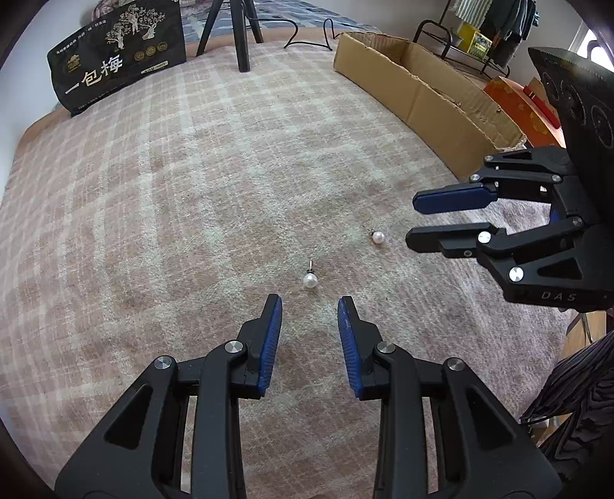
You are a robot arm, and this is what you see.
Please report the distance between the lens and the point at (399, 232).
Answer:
171 mm
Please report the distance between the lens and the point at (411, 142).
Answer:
220 mm
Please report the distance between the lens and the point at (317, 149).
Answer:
196 mm
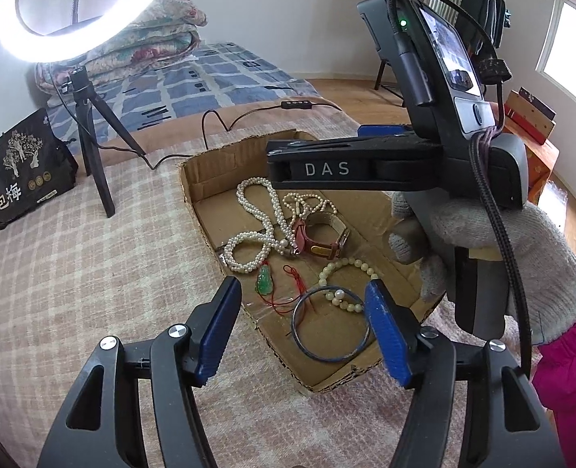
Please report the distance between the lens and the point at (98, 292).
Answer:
207 mm
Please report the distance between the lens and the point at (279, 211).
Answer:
280 mm
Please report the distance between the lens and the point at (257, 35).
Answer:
1178 mm
